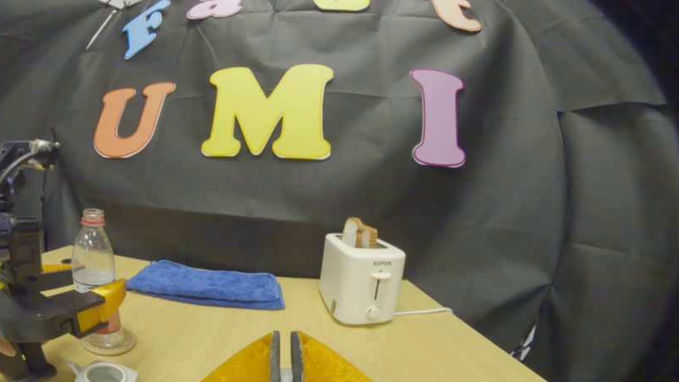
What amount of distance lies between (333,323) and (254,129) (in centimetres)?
57.0

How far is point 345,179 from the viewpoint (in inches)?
26.09

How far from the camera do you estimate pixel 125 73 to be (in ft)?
2.352

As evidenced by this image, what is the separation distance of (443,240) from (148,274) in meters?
0.745

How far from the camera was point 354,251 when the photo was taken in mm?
450

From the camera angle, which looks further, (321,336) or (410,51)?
(410,51)

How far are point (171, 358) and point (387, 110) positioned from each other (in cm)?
73.8

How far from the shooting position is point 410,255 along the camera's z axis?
2.189 ft

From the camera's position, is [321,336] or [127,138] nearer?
[321,336]

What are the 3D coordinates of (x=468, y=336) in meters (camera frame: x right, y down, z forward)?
(0.252, 0.282, 0.382)

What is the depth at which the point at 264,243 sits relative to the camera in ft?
2.175

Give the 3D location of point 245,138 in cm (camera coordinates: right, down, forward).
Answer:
(-24.9, -16.6, 68.7)

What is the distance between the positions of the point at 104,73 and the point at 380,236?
4.170 feet

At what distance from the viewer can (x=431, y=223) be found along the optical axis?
652mm

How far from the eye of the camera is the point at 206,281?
0.532 m

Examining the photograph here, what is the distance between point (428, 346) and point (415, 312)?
0.434 ft

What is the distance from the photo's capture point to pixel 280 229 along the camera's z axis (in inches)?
26.01

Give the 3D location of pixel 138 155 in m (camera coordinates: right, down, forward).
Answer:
(-0.613, -0.142, 0.663)

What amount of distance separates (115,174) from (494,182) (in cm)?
111.4

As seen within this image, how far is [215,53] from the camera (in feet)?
2.379
